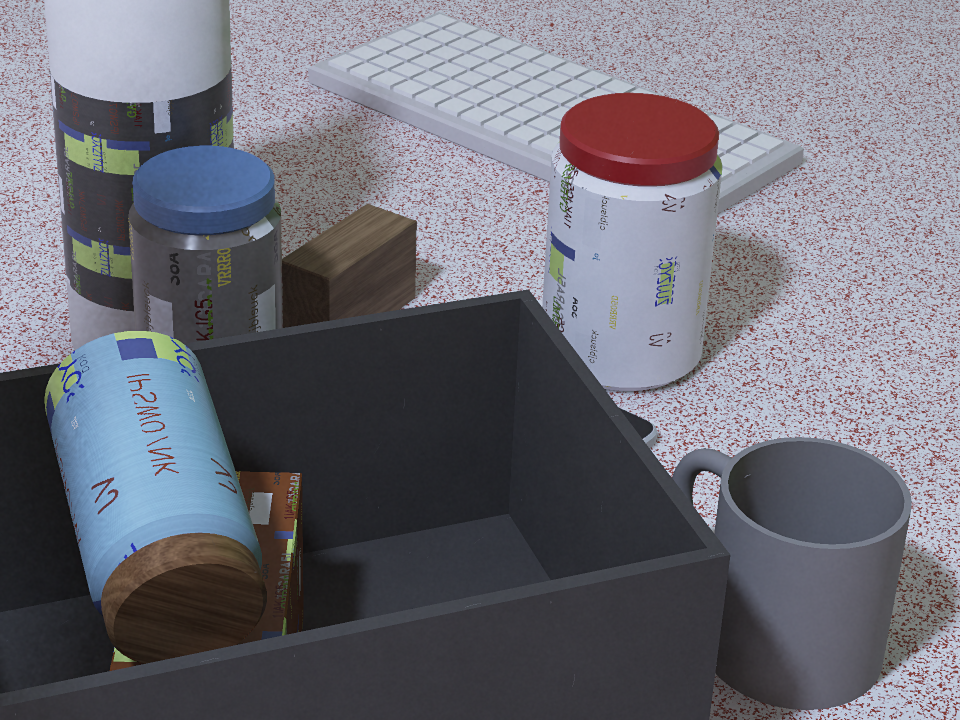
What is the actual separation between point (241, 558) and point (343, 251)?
1.225 feet

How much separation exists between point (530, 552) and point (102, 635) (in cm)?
19.6

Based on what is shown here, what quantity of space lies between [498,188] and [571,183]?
0.240m

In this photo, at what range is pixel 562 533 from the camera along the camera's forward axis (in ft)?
2.967

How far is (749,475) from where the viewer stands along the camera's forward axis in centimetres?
88.4

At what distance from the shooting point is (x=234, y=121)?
1.317 metres

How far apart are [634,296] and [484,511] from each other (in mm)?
143

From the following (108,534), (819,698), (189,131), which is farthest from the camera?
(189,131)

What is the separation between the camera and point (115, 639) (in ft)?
2.396

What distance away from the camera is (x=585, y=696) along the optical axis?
76.9 cm

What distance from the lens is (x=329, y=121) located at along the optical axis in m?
1.322

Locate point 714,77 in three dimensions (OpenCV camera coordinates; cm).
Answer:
(15.8, -19.1, 140.1)

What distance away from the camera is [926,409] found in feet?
3.491

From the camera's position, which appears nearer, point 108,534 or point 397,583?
point 108,534

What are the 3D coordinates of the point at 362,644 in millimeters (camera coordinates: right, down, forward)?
(-41, 98, 716)

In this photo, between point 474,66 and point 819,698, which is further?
point 474,66

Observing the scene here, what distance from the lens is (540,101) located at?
4.328ft

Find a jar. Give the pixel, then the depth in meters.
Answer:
(205, 245), 0.950 meters
